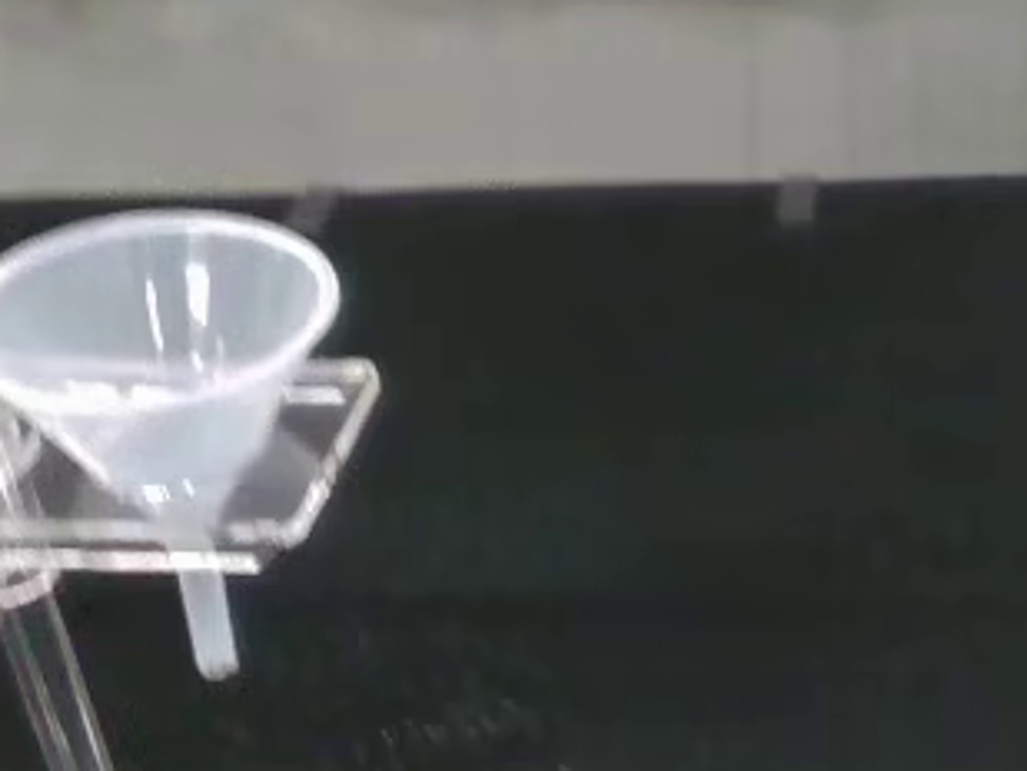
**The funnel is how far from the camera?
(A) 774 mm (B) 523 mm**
B

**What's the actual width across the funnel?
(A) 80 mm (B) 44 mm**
A

